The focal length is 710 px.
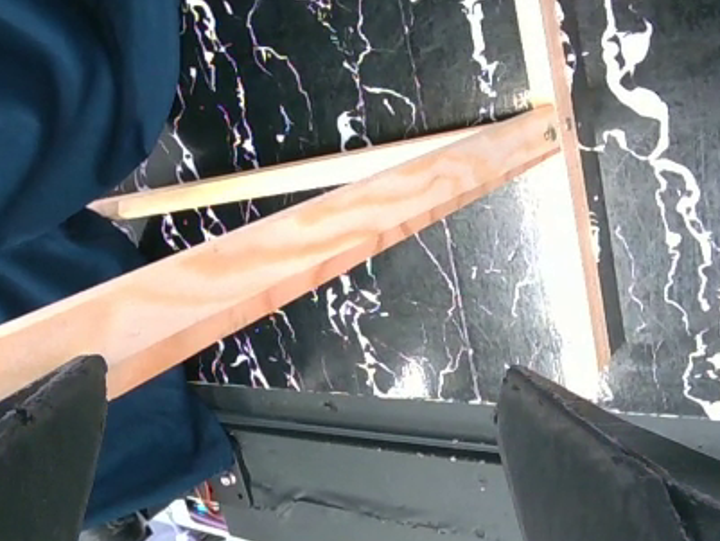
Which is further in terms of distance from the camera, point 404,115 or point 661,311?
point 404,115

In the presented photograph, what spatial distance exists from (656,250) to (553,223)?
0.06m

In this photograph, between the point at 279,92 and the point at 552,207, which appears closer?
the point at 552,207

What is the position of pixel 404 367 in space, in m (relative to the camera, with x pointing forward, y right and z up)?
(0.496, 0.031, -0.068)

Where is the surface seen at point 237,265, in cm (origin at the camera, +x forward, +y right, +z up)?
(18.6, -3.3, 0.1)

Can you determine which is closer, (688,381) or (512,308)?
(688,381)

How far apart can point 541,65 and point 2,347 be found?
0.30 meters

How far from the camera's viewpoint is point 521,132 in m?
0.34

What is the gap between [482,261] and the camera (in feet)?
1.44

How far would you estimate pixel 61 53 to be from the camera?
456mm

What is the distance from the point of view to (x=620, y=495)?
0.307 ft

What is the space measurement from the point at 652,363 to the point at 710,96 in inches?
5.69

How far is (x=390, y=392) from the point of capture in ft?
1.67

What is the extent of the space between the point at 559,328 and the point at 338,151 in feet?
0.59

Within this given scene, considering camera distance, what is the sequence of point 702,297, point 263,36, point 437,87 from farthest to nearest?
point 263,36
point 437,87
point 702,297

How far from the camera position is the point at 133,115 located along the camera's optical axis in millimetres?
519

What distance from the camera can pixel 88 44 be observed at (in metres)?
0.48

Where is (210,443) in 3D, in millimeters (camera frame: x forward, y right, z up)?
(622, -135, -155)

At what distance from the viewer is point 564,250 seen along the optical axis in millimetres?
405

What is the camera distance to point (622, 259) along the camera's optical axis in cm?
39.1

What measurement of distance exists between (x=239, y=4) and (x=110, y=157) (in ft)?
0.47

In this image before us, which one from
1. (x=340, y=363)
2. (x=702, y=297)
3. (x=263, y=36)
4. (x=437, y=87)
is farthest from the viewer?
(x=340, y=363)

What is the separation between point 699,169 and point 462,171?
0.14 metres
